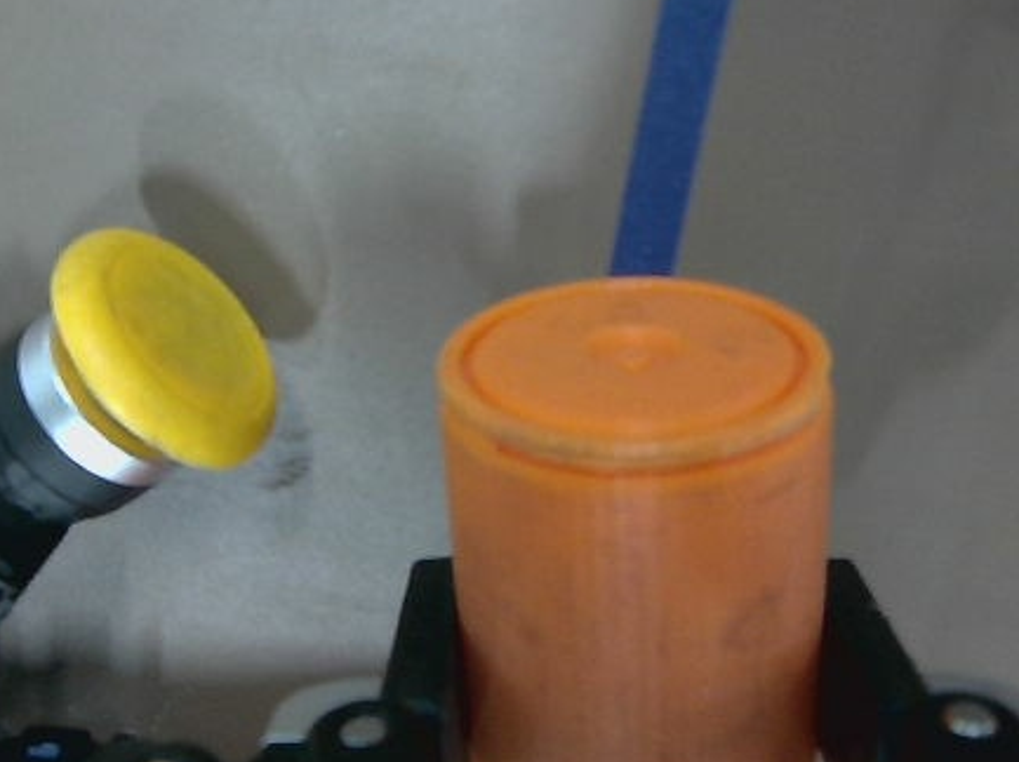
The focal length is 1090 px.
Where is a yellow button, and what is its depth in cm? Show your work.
Location: (165, 349)
Edge pixels: (52, 284), (274, 409)
Apparent span = √((274 - 52)² + (409 - 284)²) = 255 px
Physical span ≈ 3.5 cm
Depth = focal length · physical span / apparent span = 1090 · 3.5 / 255 = 15.0 cm
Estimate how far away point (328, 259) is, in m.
0.172
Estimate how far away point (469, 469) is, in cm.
12.4
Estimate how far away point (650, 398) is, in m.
0.120
